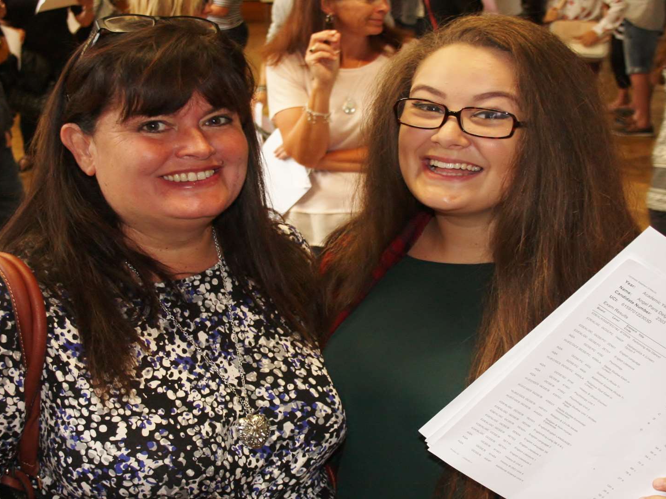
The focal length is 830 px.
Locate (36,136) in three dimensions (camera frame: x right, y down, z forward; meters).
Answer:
(-0.66, -0.25, 1.85)

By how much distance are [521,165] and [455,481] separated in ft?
2.14

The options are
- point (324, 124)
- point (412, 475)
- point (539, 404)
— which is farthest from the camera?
point (324, 124)

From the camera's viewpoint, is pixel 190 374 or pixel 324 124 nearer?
pixel 190 374

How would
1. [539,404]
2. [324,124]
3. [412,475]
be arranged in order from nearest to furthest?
[539,404] < [412,475] < [324,124]

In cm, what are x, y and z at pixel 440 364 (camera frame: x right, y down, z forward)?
(22, 24, 171)

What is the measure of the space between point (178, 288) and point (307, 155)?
1.21m

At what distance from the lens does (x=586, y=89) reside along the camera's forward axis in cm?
173

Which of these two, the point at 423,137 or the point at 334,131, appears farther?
the point at 334,131

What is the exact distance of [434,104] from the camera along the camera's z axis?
175cm

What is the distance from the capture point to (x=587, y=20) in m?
6.45

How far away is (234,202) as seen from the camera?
1978 mm

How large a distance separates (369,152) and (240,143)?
43 centimetres

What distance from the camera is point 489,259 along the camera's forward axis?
1.83 meters

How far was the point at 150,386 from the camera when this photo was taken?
1.58 m

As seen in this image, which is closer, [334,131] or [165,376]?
[165,376]

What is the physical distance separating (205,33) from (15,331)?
71 cm

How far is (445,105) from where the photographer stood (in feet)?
5.68

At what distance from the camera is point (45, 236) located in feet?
5.50

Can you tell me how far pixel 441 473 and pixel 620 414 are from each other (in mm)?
430

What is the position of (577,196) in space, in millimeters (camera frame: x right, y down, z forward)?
(501, -109, 1686)

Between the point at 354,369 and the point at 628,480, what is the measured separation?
616 mm

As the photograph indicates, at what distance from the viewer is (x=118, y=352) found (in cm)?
156
